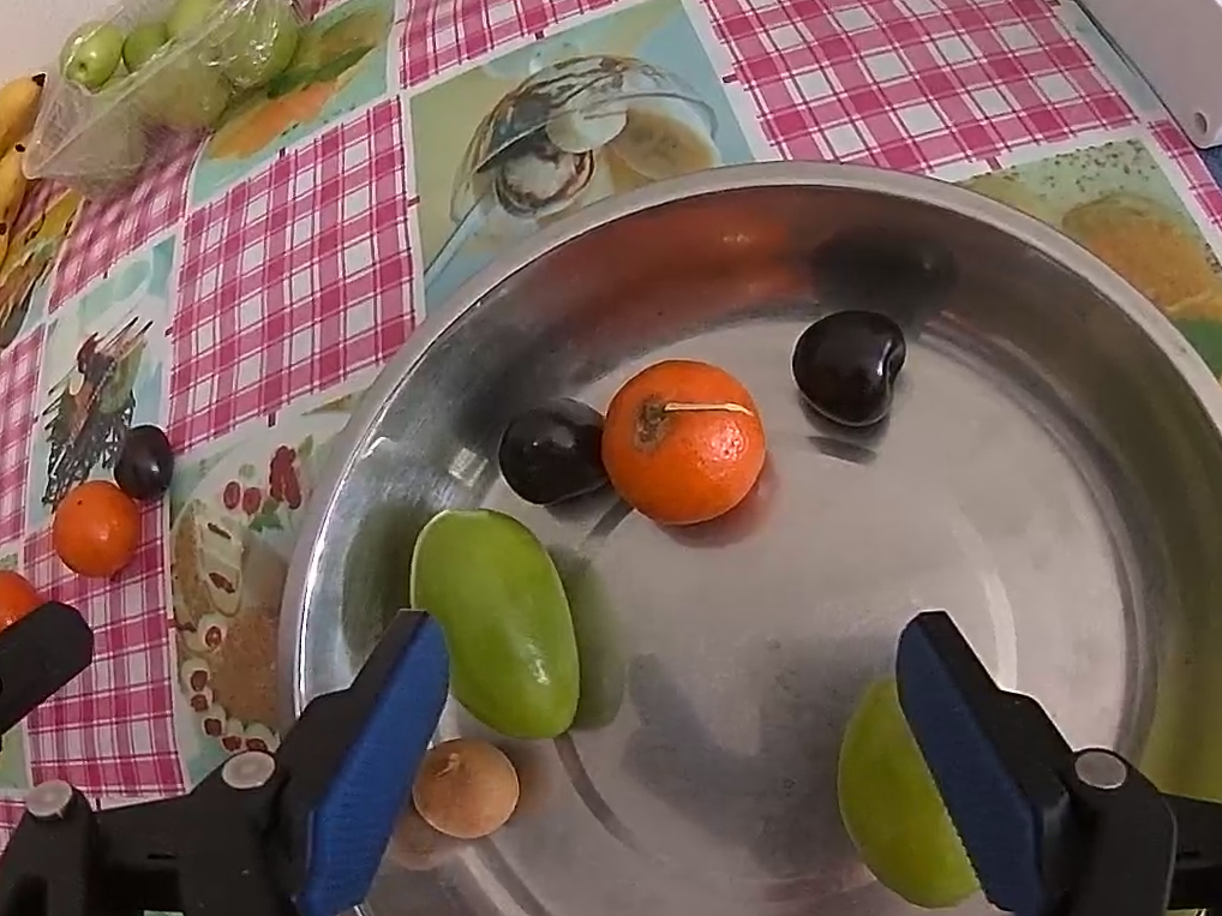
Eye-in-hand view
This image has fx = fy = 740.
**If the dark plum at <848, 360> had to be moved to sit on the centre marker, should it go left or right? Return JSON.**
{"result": "left"}

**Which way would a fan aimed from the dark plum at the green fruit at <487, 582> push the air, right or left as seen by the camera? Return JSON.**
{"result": "left"}

